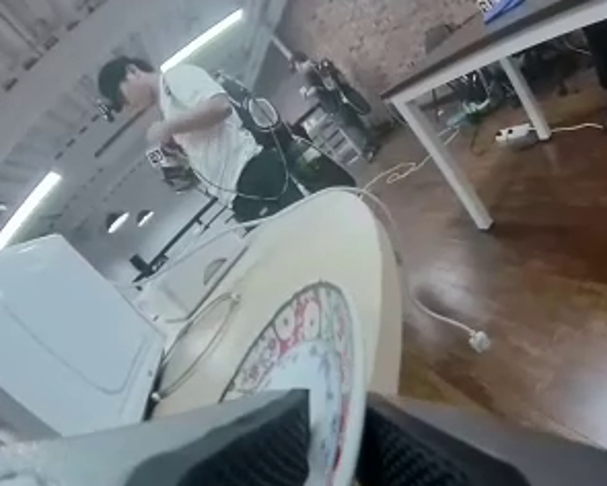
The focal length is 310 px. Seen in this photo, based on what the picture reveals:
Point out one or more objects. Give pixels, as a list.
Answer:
- plate [305,322]
- microwave [17,311]

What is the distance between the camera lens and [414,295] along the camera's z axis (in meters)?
1.272

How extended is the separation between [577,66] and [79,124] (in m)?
5.212

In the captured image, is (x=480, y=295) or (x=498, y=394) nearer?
(x=498, y=394)

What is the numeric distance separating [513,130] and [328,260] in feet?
6.224

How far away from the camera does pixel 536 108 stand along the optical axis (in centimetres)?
124.2

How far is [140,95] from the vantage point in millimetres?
1190

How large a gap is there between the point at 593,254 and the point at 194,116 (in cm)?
142.7

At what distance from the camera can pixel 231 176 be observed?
123.4cm

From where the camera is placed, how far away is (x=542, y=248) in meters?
0.911

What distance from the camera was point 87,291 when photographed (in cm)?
37.7

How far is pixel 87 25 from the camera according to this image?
2140 millimetres

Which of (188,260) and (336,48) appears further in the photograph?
(336,48)

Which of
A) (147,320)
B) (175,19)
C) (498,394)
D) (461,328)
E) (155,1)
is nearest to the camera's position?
(147,320)

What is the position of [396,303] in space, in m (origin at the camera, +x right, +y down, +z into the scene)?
(0.060, 0.040, 0.194)

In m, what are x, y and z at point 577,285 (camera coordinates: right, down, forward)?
(0.797, 0.124, 0.714)

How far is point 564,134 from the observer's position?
1.200m

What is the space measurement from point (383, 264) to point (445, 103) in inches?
136.55
